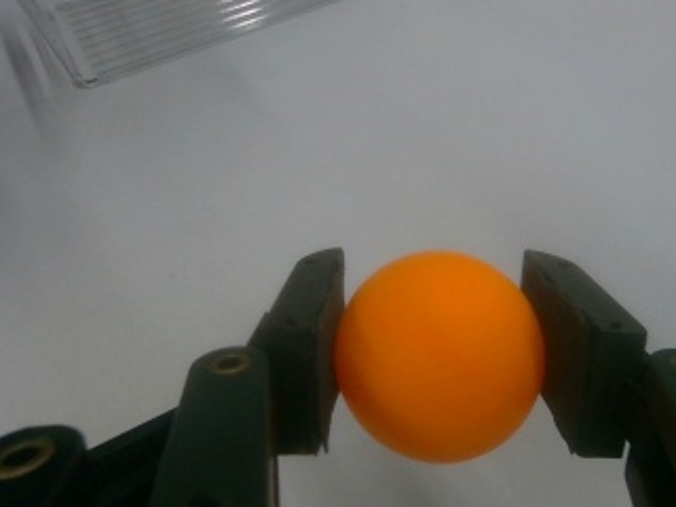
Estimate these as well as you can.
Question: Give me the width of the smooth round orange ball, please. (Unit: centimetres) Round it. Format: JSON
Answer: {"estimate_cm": 4}

